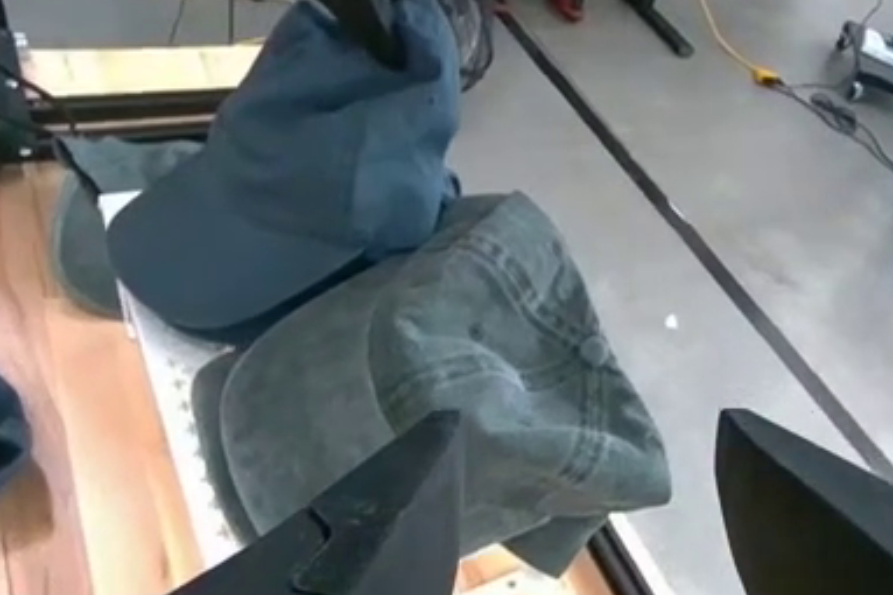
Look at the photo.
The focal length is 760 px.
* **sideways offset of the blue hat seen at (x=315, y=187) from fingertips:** left 12.6 cm
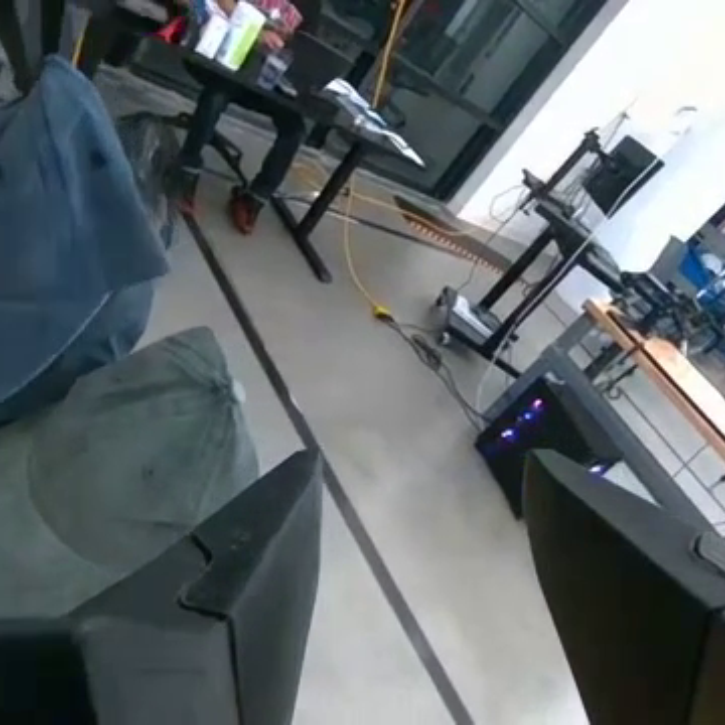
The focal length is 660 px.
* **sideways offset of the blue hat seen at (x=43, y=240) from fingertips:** left 22.3 cm
